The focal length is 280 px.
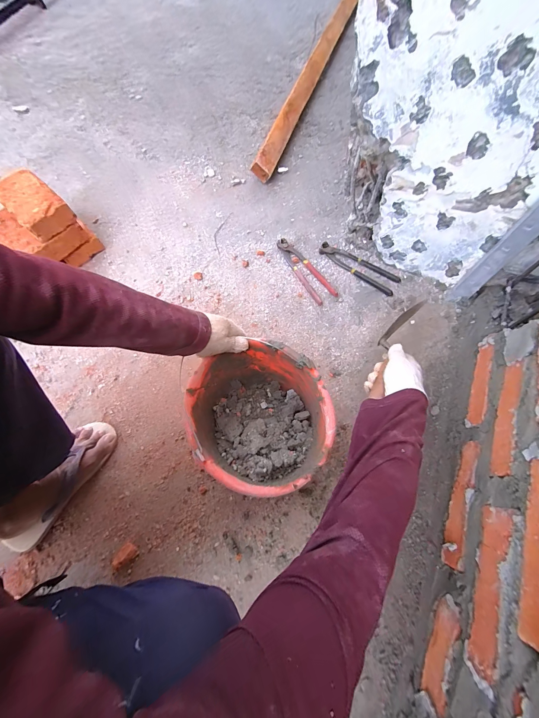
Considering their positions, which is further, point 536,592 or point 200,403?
point 200,403

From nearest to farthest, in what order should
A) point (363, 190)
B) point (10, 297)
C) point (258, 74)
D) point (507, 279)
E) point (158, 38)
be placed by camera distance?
point (10, 297)
point (507, 279)
point (363, 190)
point (258, 74)
point (158, 38)

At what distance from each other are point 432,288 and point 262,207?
52.5 centimetres

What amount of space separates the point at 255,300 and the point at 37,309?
488 mm

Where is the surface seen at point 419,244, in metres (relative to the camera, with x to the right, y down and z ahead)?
(0.335, -0.256, 0.629)

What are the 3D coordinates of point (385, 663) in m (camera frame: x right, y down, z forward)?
(0.183, 0.483, 0.446)

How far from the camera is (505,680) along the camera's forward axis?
28.7 centimetres

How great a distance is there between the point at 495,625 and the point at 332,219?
0.838 meters

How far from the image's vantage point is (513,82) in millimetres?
369

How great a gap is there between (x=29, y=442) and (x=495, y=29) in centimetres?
85.1

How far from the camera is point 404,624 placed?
457mm

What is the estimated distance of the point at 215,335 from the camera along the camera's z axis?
428mm

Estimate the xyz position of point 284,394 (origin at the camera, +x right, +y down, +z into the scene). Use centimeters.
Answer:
(3.0, 7.3, 56.9)

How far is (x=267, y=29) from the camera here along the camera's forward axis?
1.183 m

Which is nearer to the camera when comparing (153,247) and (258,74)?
(153,247)

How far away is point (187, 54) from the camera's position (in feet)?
3.773

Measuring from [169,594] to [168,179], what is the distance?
40.51 inches

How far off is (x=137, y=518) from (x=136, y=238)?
717 millimetres

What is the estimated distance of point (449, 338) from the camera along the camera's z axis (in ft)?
2.104

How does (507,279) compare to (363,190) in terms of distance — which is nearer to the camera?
(507,279)

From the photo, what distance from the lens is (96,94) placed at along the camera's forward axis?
1.058 m

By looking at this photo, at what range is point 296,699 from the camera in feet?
0.520

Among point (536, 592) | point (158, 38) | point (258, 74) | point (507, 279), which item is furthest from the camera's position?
point (158, 38)
